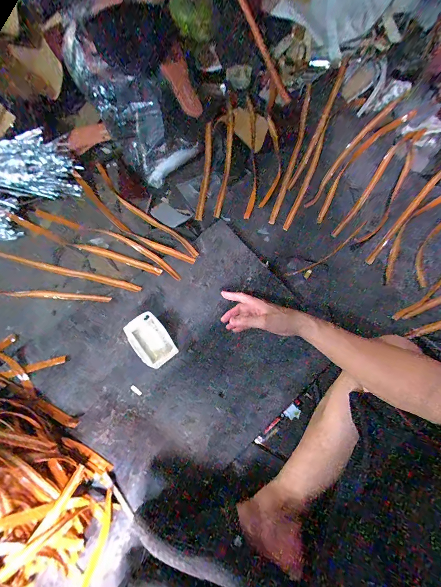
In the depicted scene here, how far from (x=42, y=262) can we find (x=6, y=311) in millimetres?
145

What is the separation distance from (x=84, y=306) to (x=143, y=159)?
1.513ft

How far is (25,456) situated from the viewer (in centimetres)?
44.9

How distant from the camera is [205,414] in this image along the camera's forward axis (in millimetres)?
542

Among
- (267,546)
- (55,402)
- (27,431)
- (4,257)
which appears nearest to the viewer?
(267,546)

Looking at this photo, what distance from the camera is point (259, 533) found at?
17.12 inches

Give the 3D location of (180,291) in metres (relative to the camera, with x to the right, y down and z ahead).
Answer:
(-0.089, -0.004, 0.627)

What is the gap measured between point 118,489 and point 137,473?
38 mm

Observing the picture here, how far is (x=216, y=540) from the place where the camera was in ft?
1.397

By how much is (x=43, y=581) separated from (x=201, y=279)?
22.81 inches

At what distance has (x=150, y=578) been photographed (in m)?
0.413

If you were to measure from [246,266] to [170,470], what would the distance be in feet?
1.401

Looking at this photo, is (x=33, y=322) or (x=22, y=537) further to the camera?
(x=33, y=322)

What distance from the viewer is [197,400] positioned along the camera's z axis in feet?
1.805

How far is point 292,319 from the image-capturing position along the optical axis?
50.7 cm

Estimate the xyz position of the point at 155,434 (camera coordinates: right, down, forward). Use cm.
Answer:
(-12.2, 26.3, 52.1)

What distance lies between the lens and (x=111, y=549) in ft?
1.510

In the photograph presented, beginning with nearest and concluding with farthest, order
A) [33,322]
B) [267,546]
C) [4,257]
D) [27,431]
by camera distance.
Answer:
1. [267,546]
2. [27,431]
3. [33,322]
4. [4,257]

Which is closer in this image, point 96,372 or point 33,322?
point 96,372

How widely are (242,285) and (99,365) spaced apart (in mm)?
344

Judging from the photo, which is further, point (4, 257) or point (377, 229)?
point (4, 257)

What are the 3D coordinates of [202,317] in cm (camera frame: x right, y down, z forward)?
(-4.0, 5.2, 61.3)

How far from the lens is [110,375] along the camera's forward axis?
1.833 feet
